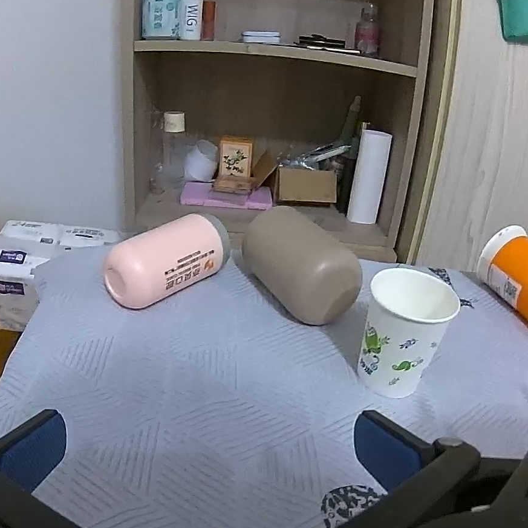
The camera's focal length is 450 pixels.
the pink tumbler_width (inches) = 2.3
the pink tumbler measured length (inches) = 4.8
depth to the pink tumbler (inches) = 14.7
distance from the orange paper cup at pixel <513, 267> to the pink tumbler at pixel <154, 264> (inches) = 15.0
